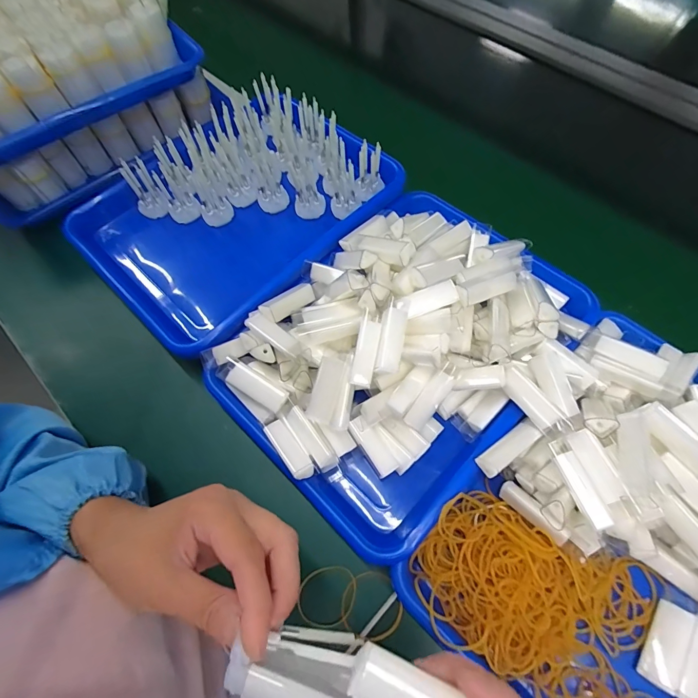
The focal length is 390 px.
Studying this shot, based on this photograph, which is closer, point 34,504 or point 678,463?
point 34,504

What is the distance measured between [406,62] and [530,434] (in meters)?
1.796

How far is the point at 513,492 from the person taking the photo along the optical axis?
0.313 m

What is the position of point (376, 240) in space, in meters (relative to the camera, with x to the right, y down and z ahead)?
(0.028, -0.108, 0.383)

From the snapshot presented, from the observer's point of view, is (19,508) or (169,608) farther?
(19,508)

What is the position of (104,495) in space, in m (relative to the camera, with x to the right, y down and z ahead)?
(-0.165, 0.099, 0.260)

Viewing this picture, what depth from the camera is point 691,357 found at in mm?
342

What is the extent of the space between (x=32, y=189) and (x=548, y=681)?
2.346 feet

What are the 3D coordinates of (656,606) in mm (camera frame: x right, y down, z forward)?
(232, 195, 292)

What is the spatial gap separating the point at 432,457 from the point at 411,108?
161.0 centimetres

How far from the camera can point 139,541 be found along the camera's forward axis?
0.216 m

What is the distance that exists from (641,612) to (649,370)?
0.188 m

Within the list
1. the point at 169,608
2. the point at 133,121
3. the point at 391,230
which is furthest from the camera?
the point at 133,121

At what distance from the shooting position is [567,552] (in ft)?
0.966

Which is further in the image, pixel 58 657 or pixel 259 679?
pixel 58 657

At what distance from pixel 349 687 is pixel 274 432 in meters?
0.187

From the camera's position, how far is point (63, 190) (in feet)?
1.609

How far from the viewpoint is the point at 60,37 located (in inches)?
16.47

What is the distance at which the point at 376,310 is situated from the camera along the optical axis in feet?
1.124

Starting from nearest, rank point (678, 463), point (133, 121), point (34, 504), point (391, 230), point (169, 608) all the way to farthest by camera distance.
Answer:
point (169, 608) < point (34, 504) < point (678, 463) < point (391, 230) < point (133, 121)

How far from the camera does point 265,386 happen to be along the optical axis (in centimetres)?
34.6

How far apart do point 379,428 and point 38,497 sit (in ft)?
0.810

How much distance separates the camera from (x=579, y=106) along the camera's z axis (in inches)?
48.54
